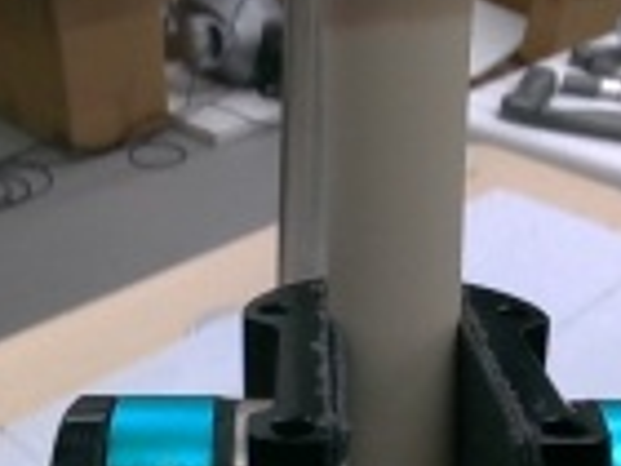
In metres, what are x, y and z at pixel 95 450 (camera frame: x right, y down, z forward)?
(-0.018, 0.018, 0.078)

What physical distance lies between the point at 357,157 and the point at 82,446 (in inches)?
1.31

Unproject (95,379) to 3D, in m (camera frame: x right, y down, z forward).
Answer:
(-0.108, 0.074, 0.477)

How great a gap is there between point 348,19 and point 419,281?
2.3 cm

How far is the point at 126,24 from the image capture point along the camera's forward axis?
7.579 ft

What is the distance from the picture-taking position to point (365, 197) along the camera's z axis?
82 mm

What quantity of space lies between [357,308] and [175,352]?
0.42m

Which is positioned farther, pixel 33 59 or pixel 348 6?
pixel 33 59

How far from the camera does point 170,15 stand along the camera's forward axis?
2629mm

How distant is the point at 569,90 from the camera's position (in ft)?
7.00

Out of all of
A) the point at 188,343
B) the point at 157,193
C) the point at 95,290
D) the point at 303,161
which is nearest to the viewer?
the point at 303,161

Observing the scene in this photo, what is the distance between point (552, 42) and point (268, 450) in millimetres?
2780

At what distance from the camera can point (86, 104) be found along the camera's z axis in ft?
7.58

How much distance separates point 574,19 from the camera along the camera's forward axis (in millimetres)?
2785

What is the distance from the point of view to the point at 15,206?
208.7cm

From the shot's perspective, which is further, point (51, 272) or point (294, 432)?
point (51, 272)

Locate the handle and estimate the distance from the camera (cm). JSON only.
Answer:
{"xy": [396, 454], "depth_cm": 8.9}

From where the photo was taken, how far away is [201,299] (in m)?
0.56
